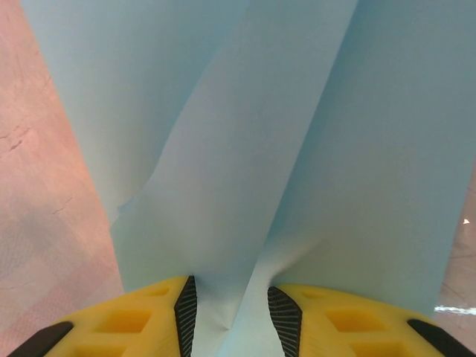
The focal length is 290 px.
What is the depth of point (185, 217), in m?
0.080
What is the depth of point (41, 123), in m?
0.080
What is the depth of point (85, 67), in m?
0.069
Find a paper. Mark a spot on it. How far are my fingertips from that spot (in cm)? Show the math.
Where the fingertips would meet: pixel (239, 289), depth ≈ 9.3 cm
Paper: pixel (251, 186), depth ≈ 7.1 cm
Forward = object depth - fingertip depth = 7.1 - 9.3 = -2.2 cm
Right of the fingertips ≈ 0.3 cm
Down from the fingertips ≈ -3.3 cm
Total distance = √(forward² + right² + down²) = √((-2.2)² + 0.3² + (-3.3)²) = 4.0 cm
